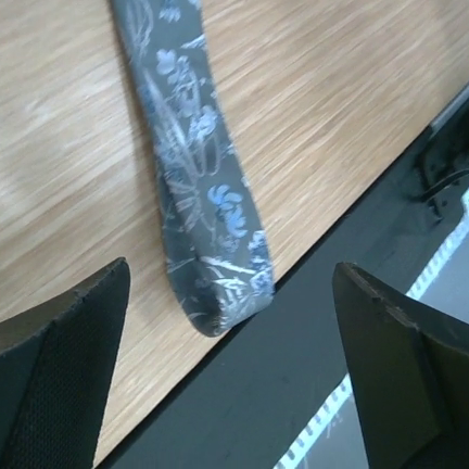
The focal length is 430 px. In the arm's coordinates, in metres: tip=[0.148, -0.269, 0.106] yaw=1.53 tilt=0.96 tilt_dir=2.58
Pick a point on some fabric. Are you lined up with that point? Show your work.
Fabric: at (216, 249)
Spot straight below the gripper: (129, 231)
Gap right in the picture ≈ 0.027 m
Gap up in the picture ≈ -0.006 m
Picture right, in the arm's axes = (cos(yaw), sin(yaw)) = (cos(1.53), sin(1.53)) = (0.041, 0.999)
Picture up, in the arm's axes = (-sin(yaw), cos(yaw)) = (-0.999, 0.041)
Move = gap right · picture right + gap up · picture up = 0.027 · (0.041, 0.999) + (-0.006) · (-0.999, 0.041) = (0.007, 0.027) m
Goal = tip + move = (0.148, -0.269) + (0.007, 0.027) = (0.155, -0.242) m
Length of the move = √(0.007² + 0.027²) = 0.028 m
Lined up (within 0.02 m)? 0.028 ≥ 0.02, so no
